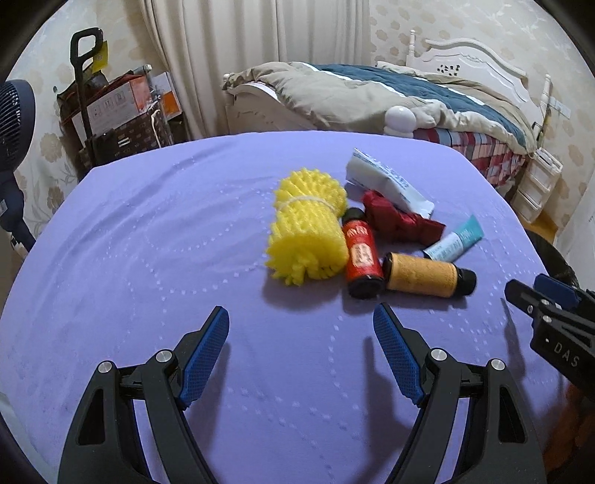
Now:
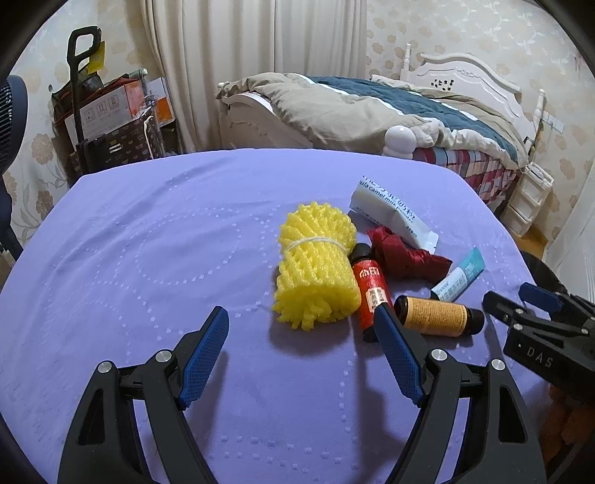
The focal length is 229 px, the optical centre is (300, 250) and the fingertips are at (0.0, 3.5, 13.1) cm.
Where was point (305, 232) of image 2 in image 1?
[294, 192]
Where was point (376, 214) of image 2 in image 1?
[370, 183]
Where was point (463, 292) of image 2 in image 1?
[459, 257]
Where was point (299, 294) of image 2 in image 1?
[286, 246]
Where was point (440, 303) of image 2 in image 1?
[427, 260]
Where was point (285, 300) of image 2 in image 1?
[274, 253]
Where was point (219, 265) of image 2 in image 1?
[222, 233]
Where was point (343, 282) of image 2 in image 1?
[326, 231]
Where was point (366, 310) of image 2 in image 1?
[350, 264]
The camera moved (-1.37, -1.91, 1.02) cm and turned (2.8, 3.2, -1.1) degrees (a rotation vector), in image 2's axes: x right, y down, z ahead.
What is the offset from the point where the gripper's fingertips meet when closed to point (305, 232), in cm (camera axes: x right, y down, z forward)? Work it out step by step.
Match in image 1: (294, 192)
Lens distortion: small
Corrected for the turn = (294, 192) rotated by (-2.8, -3.2, 1.1) degrees = (282, 203)
Disparity in y = 203 - 232 = -29 px
Pixels from centre = 203 - 250 = -47 px
Depth = (focal length * move down - pixels from centre * move ahead) / disparity = (229 * (-1.91) - (-47) * 1.02) / (-29) = (-437.39 - (-47.94)) / (-29) = -389.45 / (-29) = 13.4 cm
Right of the camera = (x - centre x) * depth / focal length = (305 - 300) * 13.4 / 229 = 0.3 cm
Down from the camera = (y - centre y) * depth / focal length = (232 - 250) * 13.4 / 229 = -1.1 cm
From the fingertips = (right, down, depth) - fingertips = (0.3, -1.1, 13.4) - (0.0, 3.5, 13.1) = (0.3, -4.6, 0.3) cm
Would the fingertips close on that exact spot? no
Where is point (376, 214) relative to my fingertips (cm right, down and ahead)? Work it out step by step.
Match in image 1: (370, 183)
Lens distortion: small
Corrected for the turn = (370, 183) rotated by (-2.8, -3.2, 1.1) degrees = (357, 197)
Disparity in x = 357 - 376 = -19 px
Pixels from centre = 357 - 300 = 57 px
Depth = (focal length * move right - pixels from centre * move ahead) / disparity = (229 * (-1.37) - 57 * 1.02) / (-19) = (-313.73 - 58.14) / (-19) = -371.87 / (-19) = 19.6 cm
Right of the camera ~ 6.9 cm
Down from the camera ~ -3.2 cm
From the fingertips = (right, down, depth) - fingertips = (6.9, -3.2, 19.6) - (0.0, 3.5, 13.1) = (6.9, -6.7, 6.5) cm
Would the fingertips close on that exact spot? no
